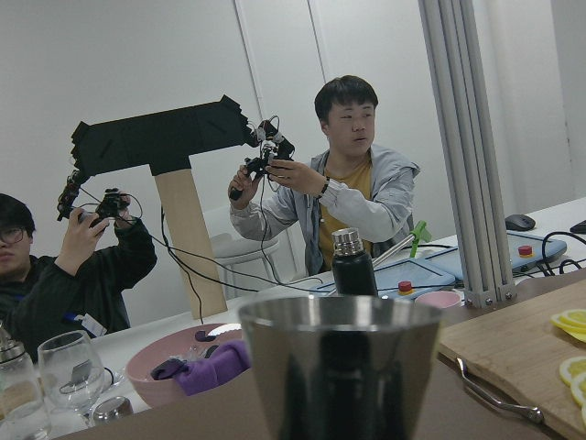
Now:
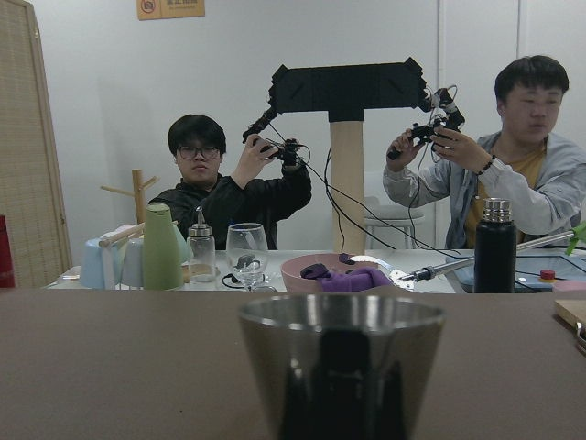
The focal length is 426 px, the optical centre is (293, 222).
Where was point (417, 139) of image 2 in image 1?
[254, 173]
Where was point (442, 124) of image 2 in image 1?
[273, 153]
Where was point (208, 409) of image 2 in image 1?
out of view
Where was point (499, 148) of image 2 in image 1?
[331, 166]
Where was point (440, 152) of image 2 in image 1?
[278, 181]
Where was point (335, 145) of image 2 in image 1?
[166, 200]
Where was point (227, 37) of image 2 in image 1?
[17, 93]
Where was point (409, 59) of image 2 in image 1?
[224, 96]
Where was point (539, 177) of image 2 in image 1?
[372, 186]
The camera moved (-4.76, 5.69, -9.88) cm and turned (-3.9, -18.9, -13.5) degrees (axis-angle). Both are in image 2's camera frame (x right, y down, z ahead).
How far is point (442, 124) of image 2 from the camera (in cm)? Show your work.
Same point in image 1: (273, 153)
Lens distortion: small
Corrected for the turn = (273, 153) rotated by (3.9, 18.9, 13.5) degrees = (438, 133)
Parallax in y = 133 - 124 = 9 px, too small to triangulate
Depth by eye: about 123.0 cm
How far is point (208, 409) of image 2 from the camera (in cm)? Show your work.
Same point in image 1: out of view, so can't triangulate
Depth by eye: about 38.6 cm
